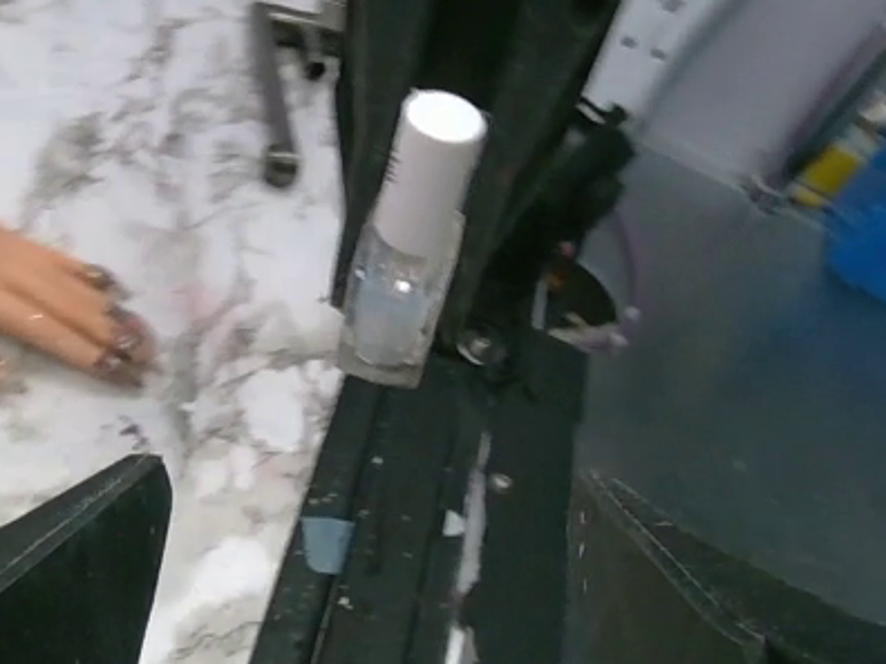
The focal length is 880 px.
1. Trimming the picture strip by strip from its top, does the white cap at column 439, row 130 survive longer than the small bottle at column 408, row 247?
No.
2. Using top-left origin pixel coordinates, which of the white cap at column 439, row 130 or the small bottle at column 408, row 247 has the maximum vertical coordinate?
The small bottle.
